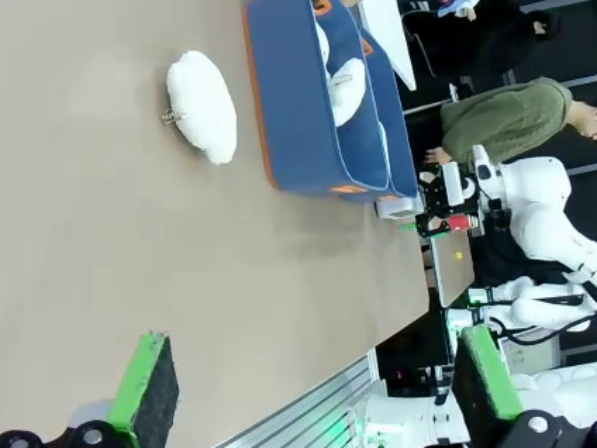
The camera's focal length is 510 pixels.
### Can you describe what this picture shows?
A gripper with green-edged fingers is over a beige tabletop holding a white plush-like object and a blue bin with orange trim, with white robot arms and people in the background.

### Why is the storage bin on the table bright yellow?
The bin isn't yellow; it's blue with orange trim.

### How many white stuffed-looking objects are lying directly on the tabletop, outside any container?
There is one lying directly on the tabletop.

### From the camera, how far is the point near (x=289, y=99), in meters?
The scene depth at the point near (x=289, y=99) is 0.584 m.

